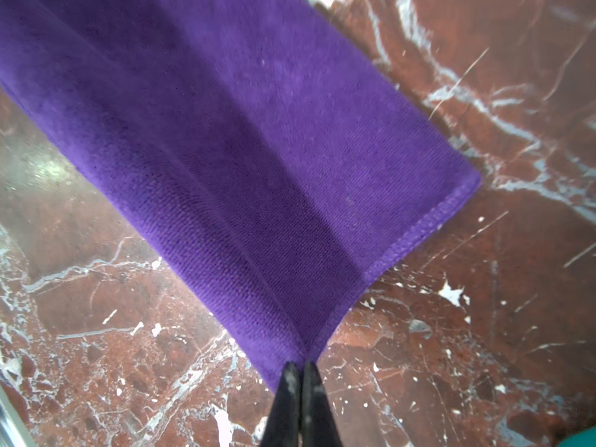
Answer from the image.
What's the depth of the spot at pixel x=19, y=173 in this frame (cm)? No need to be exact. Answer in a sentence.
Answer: The spot at pixel x=19, y=173 is at a depth of 18 cm.
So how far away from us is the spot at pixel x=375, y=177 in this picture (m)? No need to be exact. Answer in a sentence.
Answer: Measured from the camera, the spot at pixel x=375, y=177 is 0.13 m away.
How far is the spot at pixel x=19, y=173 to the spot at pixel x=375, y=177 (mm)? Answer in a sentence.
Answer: Taking depth into account, the spot at pixel x=19, y=173 and the spot at pixel x=375, y=177 are 234 mm apart.
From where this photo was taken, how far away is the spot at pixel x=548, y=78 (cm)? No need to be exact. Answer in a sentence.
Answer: The spot at pixel x=548, y=78 has a depth from the camera of 12 cm.
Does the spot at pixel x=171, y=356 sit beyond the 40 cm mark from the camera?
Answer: nope
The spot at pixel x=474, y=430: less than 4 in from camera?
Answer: nope
